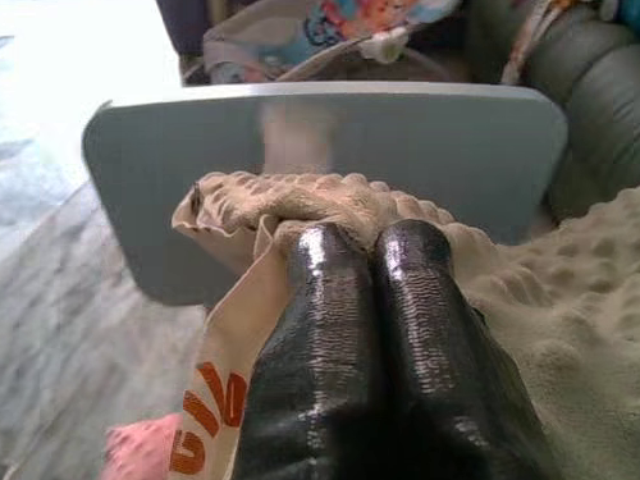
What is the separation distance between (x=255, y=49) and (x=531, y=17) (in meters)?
0.69

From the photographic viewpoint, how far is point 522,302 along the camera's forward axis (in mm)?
121

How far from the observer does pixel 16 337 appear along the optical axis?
0.97 metres

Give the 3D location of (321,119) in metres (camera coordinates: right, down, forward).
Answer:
(0.002, -0.088, 0.383)

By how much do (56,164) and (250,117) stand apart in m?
1.11

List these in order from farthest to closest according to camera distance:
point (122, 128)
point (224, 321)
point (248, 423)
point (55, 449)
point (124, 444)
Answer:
point (55, 449), point (124, 444), point (122, 128), point (224, 321), point (248, 423)

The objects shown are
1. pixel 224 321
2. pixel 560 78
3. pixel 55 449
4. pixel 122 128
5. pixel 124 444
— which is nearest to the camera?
pixel 224 321

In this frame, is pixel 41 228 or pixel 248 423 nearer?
pixel 248 423

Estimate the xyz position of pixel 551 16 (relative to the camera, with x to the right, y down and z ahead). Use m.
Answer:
(0.486, -0.470, 1.072)

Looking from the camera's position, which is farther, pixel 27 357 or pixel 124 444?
pixel 27 357

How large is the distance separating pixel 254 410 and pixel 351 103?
1.117ft

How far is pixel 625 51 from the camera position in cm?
91.8

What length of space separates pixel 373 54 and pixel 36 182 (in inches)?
33.59

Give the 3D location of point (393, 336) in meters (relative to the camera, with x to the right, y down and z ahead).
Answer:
(0.009, 0.012, 0.067)

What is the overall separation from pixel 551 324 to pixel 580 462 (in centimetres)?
2.8

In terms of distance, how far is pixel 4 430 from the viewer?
86.1 centimetres

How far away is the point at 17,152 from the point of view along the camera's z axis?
1.33 meters

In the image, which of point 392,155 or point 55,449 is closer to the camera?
point 392,155

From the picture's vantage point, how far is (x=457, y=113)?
1.286ft

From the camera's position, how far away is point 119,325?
1.00 m

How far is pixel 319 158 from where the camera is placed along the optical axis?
397mm

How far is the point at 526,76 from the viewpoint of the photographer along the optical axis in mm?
1136

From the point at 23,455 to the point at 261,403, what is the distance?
0.96 meters
